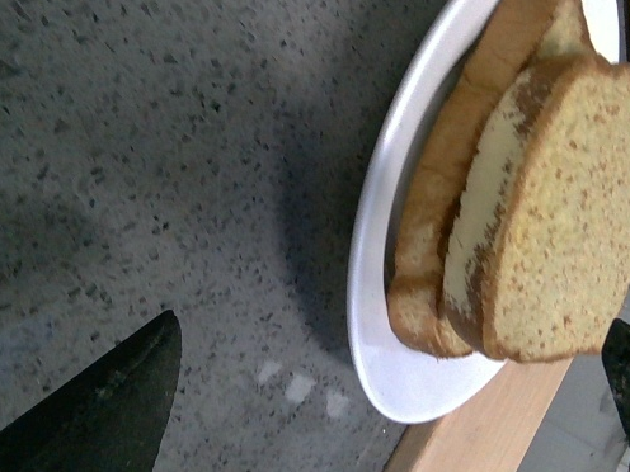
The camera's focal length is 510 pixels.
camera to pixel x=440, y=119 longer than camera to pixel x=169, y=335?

yes

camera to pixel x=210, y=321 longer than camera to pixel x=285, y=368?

no

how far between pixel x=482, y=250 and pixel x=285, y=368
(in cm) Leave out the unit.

8

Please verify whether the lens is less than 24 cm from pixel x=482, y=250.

yes

